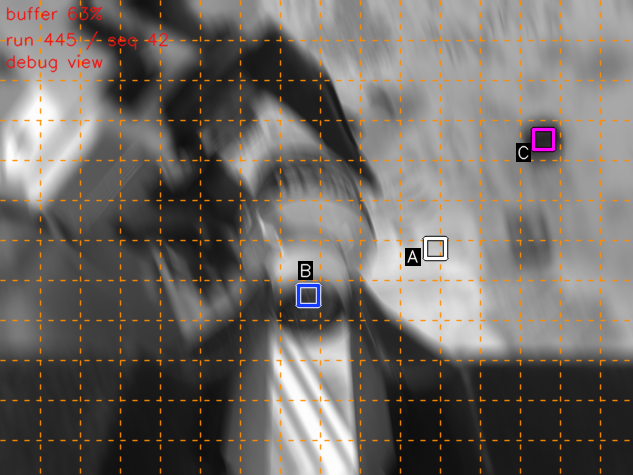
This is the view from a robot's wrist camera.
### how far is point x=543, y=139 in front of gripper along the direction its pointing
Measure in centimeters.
Approx. 19.7cm.

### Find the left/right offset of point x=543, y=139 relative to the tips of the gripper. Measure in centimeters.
Should be 19.4cm right.

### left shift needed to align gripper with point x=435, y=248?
No.

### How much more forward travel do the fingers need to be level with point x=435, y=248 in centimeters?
Around 10.5cm to go.

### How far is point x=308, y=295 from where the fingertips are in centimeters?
About 1.6cm.

